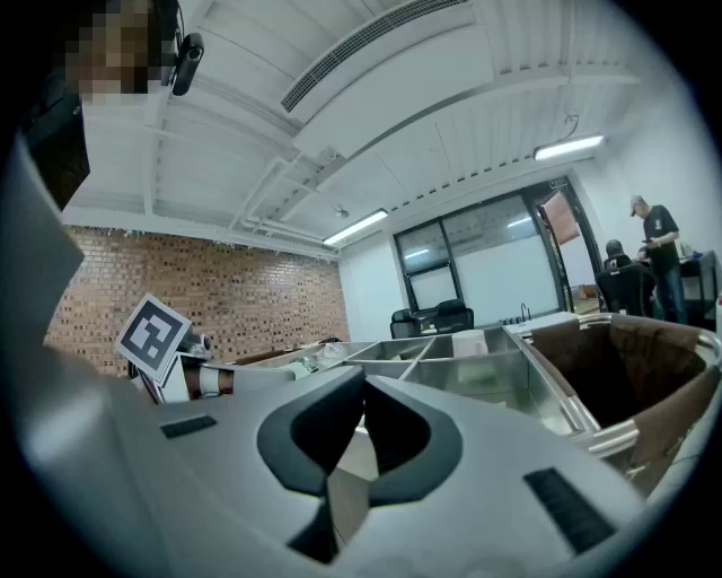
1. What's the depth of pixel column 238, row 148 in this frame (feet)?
3.8 ft.
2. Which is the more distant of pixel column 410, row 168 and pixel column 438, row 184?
Pixel column 438, row 184.
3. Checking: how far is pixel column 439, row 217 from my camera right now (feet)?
9.3 ft.
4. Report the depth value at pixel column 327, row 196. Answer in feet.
7.5 ft.
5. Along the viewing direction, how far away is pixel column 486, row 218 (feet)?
7.8 ft.
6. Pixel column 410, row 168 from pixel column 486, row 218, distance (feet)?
5.2 ft.
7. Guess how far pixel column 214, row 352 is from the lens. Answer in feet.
5.3 ft.
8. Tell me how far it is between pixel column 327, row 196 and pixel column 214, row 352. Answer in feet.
8.4 ft.
